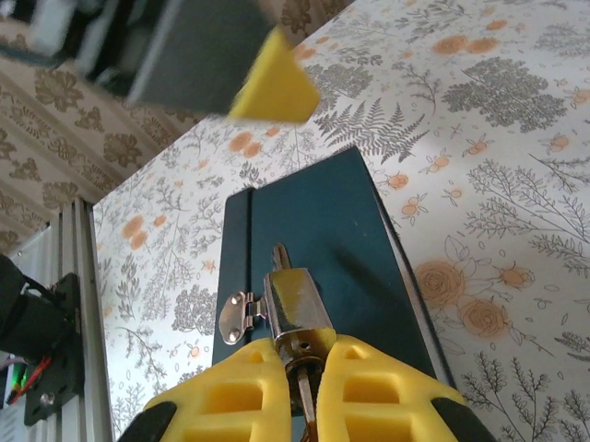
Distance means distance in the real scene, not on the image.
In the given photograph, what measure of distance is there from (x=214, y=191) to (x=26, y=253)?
409mm

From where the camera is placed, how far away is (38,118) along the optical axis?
58.6 cm

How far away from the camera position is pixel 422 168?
0.352 m

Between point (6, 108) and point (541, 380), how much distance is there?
749 mm

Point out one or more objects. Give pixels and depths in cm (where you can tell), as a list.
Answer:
- key [301, 379]
- padlock [293, 308]: 9.8 cm
- blue box [341, 231]: 16.3 cm

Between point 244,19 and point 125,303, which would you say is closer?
point 244,19

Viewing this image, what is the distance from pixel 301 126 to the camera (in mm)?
487

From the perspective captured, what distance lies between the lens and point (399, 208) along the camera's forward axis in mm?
336

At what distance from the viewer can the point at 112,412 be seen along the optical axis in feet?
1.130

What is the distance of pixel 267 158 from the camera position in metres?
0.477

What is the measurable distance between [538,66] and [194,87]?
38.4 centimetres

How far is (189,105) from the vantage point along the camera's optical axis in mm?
126

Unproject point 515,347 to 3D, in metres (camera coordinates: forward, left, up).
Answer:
(0.231, -0.141, -0.082)

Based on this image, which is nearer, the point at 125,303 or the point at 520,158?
the point at 520,158

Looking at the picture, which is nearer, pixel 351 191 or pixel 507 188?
pixel 351 191

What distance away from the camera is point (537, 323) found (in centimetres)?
23.3

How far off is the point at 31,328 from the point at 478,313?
45.5cm

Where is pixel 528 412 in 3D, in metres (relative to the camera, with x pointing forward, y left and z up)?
(0.209, -0.136, -0.113)
